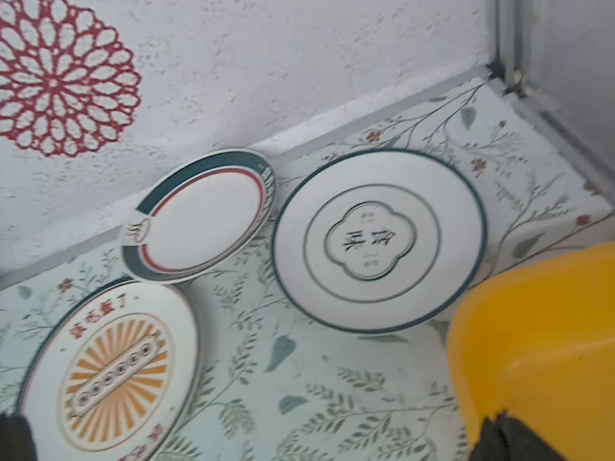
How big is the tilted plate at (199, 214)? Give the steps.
Actual size ~ 17.6 cm
Edge pixels: (126, 268), (270, 165)
Apparent size = sqrt((270 - 126)**2 + (268 - 165)**2) = 177 px
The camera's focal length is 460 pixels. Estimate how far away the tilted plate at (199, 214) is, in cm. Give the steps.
Depth = focal length * actual size / apparent size = 460 * 17.6 / 177 = 45.7 cm
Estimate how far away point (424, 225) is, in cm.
39.3
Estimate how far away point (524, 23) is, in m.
0.48
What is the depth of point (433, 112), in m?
0.48
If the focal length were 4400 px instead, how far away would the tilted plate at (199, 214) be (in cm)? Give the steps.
Depth = focal length * actual size / apparent size = 4400 * 17.6 / 177 = 437.5 cm
